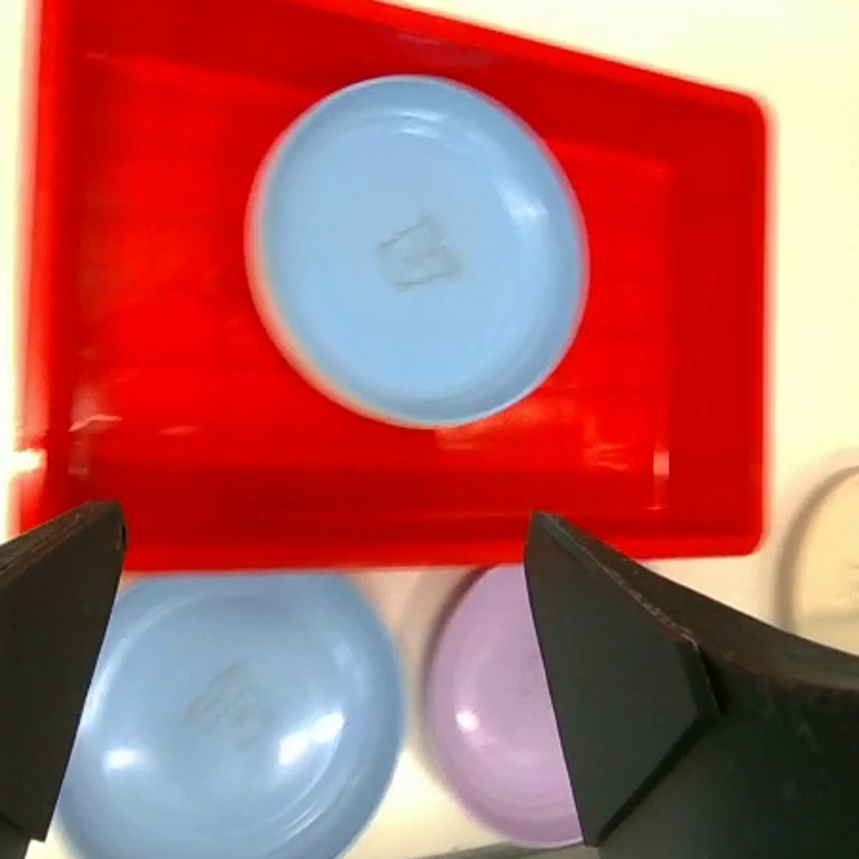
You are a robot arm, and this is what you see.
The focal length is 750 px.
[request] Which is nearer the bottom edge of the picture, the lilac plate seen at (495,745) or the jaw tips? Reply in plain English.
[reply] The lilac plate seen at (495,745) is nearer the bottom of the picture than the jaw tips.
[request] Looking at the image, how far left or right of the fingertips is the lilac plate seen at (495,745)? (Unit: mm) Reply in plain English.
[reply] The sideways correction needed to align the end effector with the lilac plate seen at (495,745) is 100 mm to the right.
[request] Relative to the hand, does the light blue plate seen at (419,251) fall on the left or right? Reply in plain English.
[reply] The light blue plate seen at (419,251) lies to the gripper's right.
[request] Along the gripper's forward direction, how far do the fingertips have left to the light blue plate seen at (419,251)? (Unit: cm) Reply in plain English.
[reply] Looking down the gripper's axis, the fingertips are behind the light blue plate seen at (419,251) by 28.3 cm.
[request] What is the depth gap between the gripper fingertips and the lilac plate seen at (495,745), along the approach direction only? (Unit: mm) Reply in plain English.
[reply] The lilac plate seen at (495,745) lies ahead of the gripper tips, along the gripper axis, by 73 mm.
